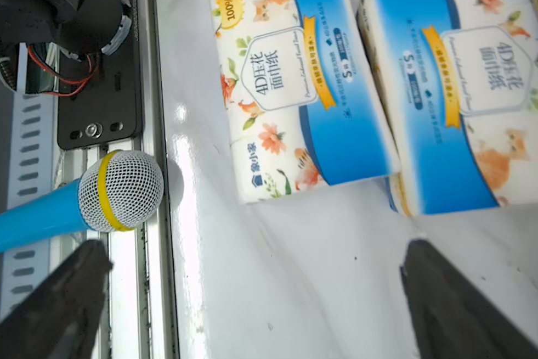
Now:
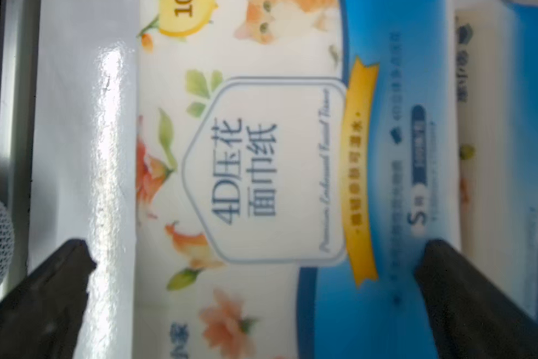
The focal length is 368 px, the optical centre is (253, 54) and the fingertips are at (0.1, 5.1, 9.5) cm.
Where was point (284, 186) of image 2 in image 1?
[285, 73]
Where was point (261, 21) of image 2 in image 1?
[262, 12]
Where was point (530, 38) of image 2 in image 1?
out of view
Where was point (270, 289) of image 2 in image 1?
[287, 119]
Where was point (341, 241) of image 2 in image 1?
[315, 91]
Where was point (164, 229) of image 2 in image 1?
[237, 105]
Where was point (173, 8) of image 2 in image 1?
[226, 18]
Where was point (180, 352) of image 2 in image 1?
[253, 156]
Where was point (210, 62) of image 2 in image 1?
[245, 34]
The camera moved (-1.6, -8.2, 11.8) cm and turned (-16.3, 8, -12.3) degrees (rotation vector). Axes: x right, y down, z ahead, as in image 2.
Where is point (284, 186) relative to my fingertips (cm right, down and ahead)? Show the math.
Same point in image 1: (285, 73)
Lens distortion: small
Without the rotation = (285, 73) rotated by (16.3, -8, 12.3) degrees = (240, -32)
Disparity in y = -32 - 186 = -218 px
Pixels from centre = -32 - 54 = -86 px
Depth = (focal length * move down - pixels from centre * move ahead) / disparity = (368 * (-8.2) - (-86) * 11.8) / (-218) = (-3017.6 - (-1014.8)) / (-218) = -2002.8 / (-218) = 9.2 cm
Right of the camera ~ 0.8 cm
Down from the camera ~ 3.1 cm
From the fingertips = (right, down, depth) - fingertips = (0.8, 3.1, 9.2) - (0.1, 5.1, 9.5) = (0.7, -2.0, -0.3) cm
Would the fingertips close on that exact spot? no
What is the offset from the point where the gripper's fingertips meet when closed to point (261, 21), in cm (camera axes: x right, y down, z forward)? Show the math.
Same point in image 1: (262, 12)
Lens distortion: small
Without the rotation = (262, 12) rotated by (16.3, -8, 12.3) degrees = (231, -103)
Disparity in y = -103 - 21 = -124 px
Pixels from centre = -103 - 54 = -157 px
Depth = (focal length * move down - pixels from centre * move ahead) / disparity = (368 * (-8.2) - (-157) * 11.8) / (-124) = (-3017.6 - (-1852.6)) / (-124) = -1165 / (-124) = 9.4 cm
Right of the camera = (x - centre x) * depth / focal length = (261 - 253) * 9.4 / 368 = 0.2 cm
Down from the camera = (y - centre y) * depth / focal length = (21 - 54) * 9.4 / 368 = -0.8 cm
From the fingertips = (right, down, depth) - fingertips = (0.2, -0.8, 9.4) - (0.1, 5.1, 9.5) = (0.1, -5.9, -0.1) cm
Would the fingertips close on that exact spot? no
